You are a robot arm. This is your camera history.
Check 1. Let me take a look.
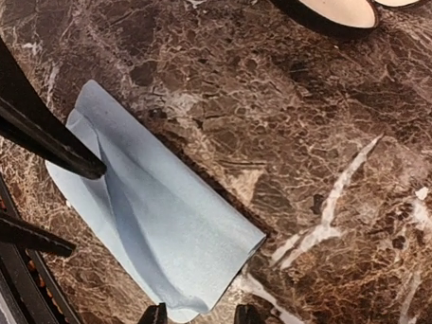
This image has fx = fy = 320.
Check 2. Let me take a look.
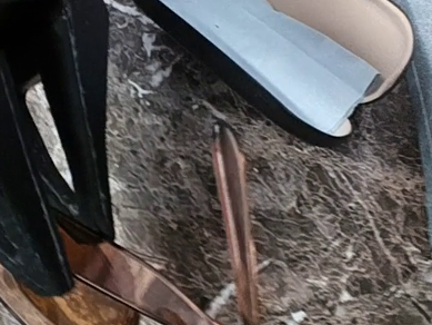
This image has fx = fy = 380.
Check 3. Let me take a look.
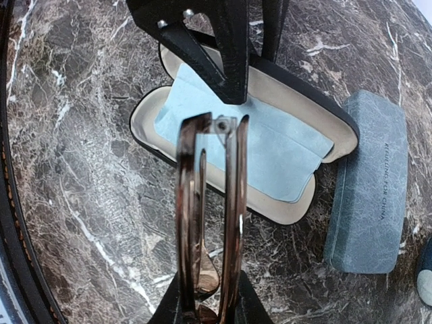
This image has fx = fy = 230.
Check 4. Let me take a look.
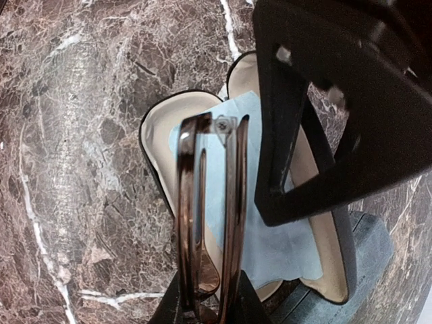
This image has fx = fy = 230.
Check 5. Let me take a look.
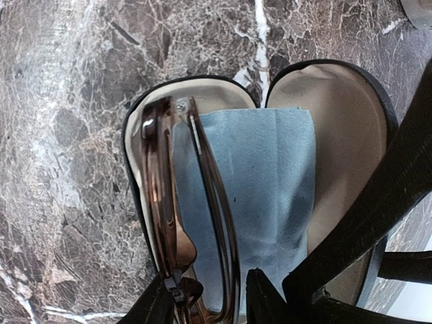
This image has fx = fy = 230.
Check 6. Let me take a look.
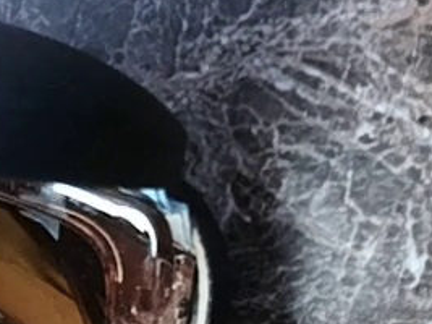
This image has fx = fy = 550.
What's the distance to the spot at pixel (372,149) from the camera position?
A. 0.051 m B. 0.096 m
B
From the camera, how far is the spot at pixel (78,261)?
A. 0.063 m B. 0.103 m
B
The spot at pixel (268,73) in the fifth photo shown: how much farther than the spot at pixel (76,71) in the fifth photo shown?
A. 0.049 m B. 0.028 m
B
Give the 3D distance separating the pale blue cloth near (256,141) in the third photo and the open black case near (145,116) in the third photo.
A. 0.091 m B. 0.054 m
A
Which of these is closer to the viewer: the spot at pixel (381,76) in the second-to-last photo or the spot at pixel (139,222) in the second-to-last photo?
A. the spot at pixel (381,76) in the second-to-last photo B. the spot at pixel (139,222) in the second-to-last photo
B
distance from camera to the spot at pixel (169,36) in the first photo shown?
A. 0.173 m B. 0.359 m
A
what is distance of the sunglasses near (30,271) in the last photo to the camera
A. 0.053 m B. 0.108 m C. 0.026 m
B
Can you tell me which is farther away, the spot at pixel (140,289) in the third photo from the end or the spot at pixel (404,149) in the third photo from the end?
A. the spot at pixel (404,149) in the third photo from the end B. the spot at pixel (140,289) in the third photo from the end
B
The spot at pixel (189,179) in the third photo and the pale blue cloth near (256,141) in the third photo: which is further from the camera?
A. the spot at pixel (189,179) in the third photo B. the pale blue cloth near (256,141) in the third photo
B
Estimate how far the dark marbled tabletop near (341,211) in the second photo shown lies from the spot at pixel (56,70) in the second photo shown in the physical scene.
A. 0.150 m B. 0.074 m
A
